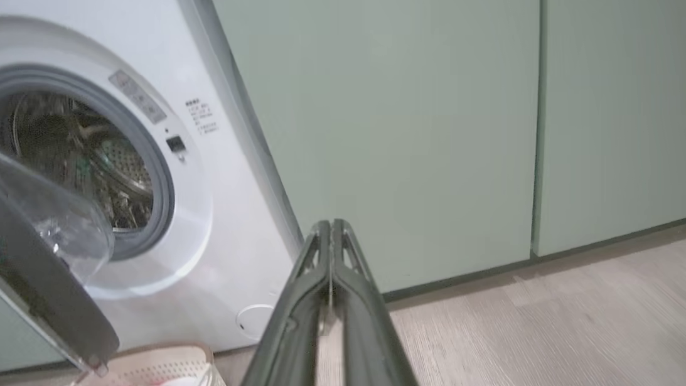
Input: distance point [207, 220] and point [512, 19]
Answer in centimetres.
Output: ~56.0 cm
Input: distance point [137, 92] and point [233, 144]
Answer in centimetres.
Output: ~15.5 cm
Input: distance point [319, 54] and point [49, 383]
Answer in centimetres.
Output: ~111.2 cm
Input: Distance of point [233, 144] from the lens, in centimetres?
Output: ~46.1 cm
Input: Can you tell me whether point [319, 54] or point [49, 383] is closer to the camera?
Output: Point [319, 54]
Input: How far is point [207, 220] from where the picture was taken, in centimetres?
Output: ~52.7 cm
